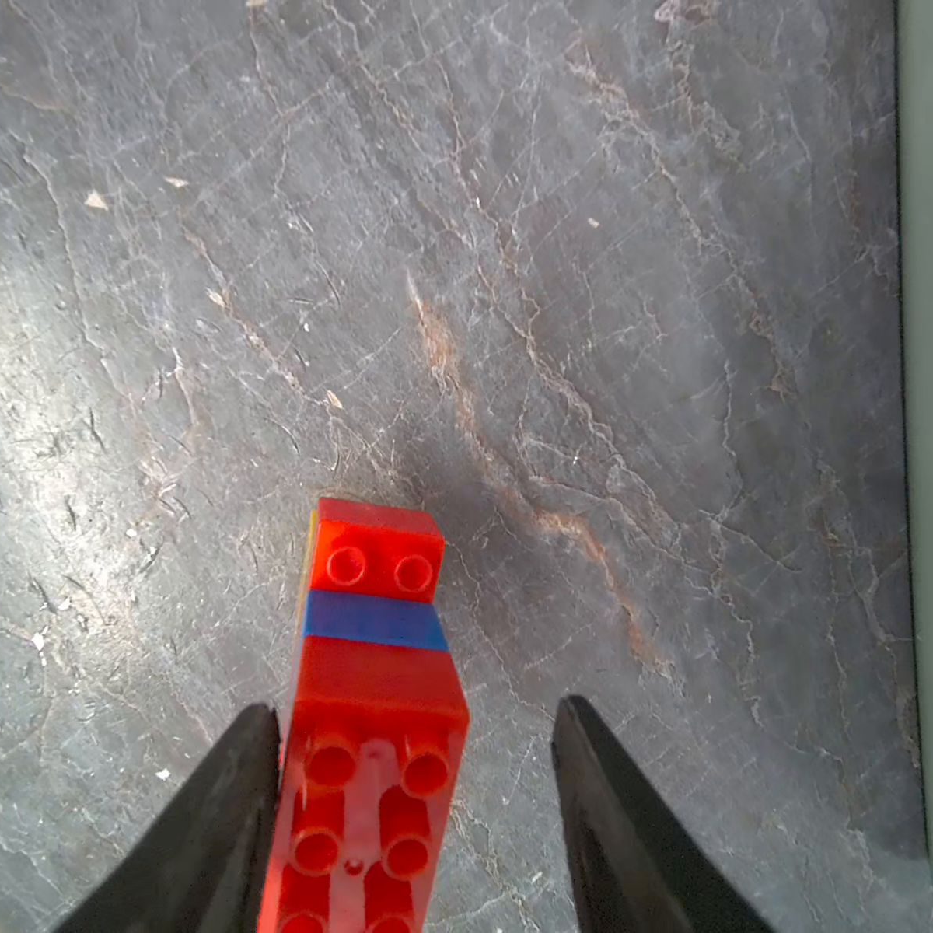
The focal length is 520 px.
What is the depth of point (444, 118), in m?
0.161
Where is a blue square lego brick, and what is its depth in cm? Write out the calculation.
Pixel: (349, 616)
Endpoints: (305, 611), (441, 627)
Size in the image = sqrt((441 - 305)^2 + (627 - 611)^2) = 137 px
Real size ≈ 3.0 cm
Distance from the camera = focal length * real size / size in the image = 520 * 3.0 / 137 = 11.4 cm
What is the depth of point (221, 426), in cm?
16.9
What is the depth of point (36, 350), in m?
0.156
